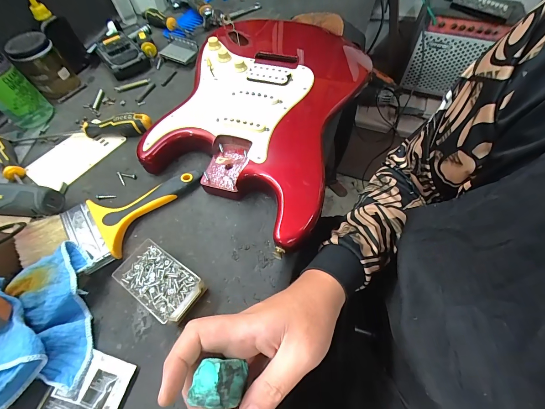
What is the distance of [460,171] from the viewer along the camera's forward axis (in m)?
0.274

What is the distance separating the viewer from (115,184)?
40.7 cm

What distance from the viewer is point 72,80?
0.547m

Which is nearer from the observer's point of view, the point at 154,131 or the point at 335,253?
the point at 335,253

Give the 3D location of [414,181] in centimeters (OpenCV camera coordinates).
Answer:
(18.7, -3.0, 35.7)

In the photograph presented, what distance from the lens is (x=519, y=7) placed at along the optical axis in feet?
2.584

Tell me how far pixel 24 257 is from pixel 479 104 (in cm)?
50.5

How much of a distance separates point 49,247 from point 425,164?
0.461 meters

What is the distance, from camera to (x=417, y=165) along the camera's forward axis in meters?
0.339

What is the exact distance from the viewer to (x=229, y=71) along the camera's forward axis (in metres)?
0.463

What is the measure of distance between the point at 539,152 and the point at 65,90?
2.359ft

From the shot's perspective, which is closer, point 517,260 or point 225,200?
point 517,260

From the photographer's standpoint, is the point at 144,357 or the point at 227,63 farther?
the point at 227,63

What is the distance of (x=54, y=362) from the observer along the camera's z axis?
0.908ft

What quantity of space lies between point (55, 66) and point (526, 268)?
75.0cm

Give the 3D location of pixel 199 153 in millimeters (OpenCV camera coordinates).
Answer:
(-114, -80, 421)

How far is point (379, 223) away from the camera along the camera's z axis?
0.331 meters

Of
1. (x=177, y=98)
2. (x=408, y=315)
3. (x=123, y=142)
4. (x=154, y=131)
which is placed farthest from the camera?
(x=177, y=98)

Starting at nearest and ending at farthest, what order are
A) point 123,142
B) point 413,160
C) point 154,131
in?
point 413,160 < point 154,131 < point 123,142

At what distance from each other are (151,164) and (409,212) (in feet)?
1.159

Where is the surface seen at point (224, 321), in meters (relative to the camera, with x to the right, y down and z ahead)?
(-0.039, 0.095, 0.219)

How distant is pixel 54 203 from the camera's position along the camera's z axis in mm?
363

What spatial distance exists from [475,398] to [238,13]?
809 millimetres
